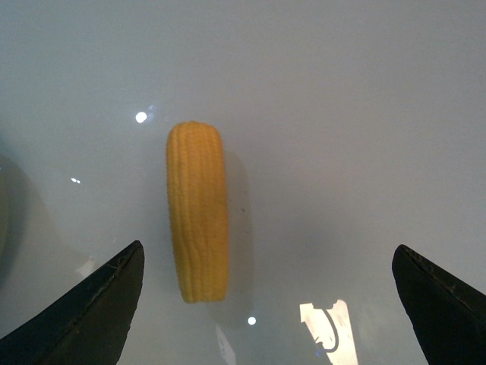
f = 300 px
**Question:** In gripper-forward terms, how far away is the corn at pixel (x=196, y=182) from the tips?
**Answer:** ~10.9cm

**Question:** How far apart sideways are the gripper tips and the corn at pixel (x=196, y=182), and in what direction?
**Answer:** 4.1cm left

